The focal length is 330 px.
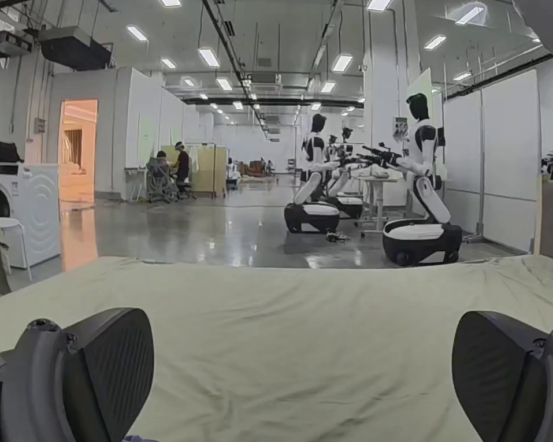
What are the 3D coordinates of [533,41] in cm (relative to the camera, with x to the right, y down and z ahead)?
(751.7, -494.7, 655.0)

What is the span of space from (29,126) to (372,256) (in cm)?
763.1

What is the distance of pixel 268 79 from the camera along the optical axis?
8.442m

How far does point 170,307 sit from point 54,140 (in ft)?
26.781

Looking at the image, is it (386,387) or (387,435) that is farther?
(386,387)

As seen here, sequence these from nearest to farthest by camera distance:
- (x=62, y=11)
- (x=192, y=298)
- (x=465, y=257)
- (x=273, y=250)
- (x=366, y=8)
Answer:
(x=192, y=298), (x=465, y=257), (x=273, y=250), (x=366, y=8), (x=62, y=11)

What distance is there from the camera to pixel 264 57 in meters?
8.628

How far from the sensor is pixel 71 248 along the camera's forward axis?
3.130 metres

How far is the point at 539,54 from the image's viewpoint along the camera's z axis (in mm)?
6457

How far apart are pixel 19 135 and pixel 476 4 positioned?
38.394ft

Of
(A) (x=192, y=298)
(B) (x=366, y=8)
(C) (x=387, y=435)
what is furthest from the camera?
(B) (x=366, y=8)

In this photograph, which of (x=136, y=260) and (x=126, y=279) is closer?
(x=126, y=279)

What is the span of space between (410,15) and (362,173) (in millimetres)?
3964

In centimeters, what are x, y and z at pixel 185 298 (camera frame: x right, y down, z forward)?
(-27.0, 23.5, 94.8)

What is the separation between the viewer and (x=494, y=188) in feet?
10.113

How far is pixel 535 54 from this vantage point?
6596 millimetres

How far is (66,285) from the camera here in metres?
0.941

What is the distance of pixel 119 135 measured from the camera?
22.528 ft

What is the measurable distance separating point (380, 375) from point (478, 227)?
3.606 metres

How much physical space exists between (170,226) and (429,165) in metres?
3.817

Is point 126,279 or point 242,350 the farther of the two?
point 126,279

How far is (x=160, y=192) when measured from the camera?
22.993 ft

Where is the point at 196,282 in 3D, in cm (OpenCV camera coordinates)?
(-27.2, 21.3, 109.5)
